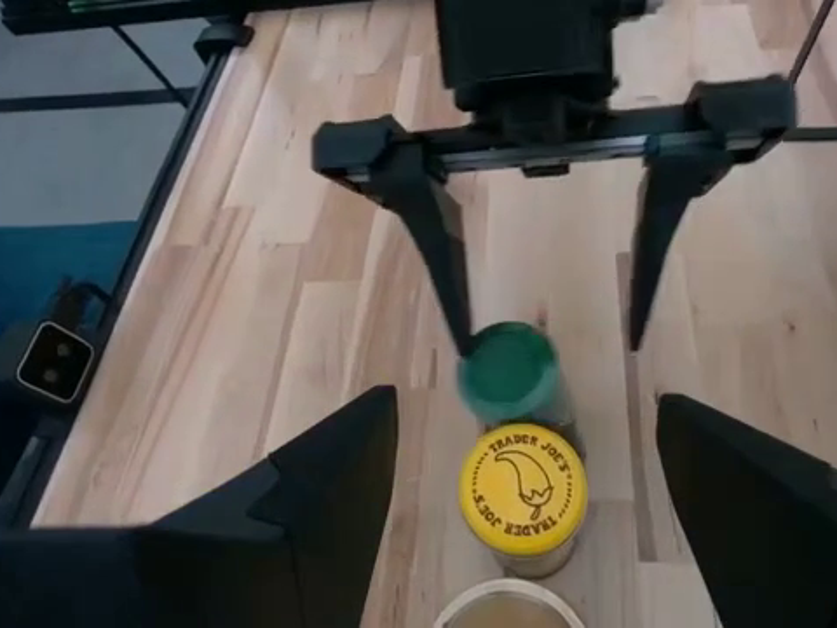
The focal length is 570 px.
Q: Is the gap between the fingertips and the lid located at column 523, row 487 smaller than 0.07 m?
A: No
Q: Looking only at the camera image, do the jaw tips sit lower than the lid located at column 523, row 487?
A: No
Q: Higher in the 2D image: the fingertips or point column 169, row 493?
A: The fingertips
